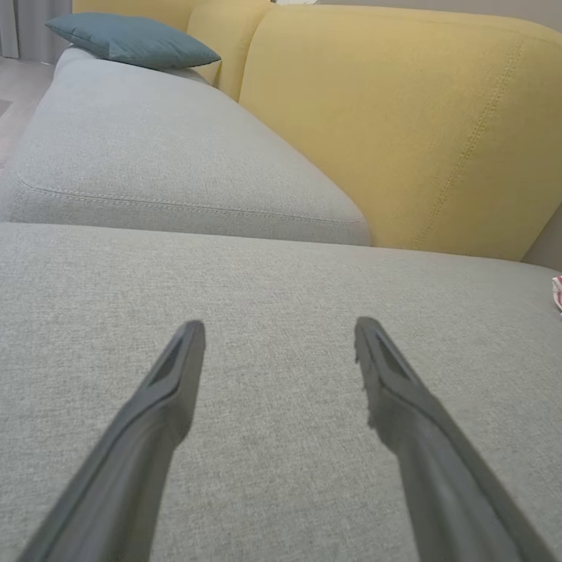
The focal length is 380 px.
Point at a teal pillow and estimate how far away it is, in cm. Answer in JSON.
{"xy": [126, 40], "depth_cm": 130.1}
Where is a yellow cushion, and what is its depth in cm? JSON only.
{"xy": [438, 106], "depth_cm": 58.8}
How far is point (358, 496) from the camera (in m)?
0.170
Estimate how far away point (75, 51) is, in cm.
139.6
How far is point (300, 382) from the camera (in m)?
0.215
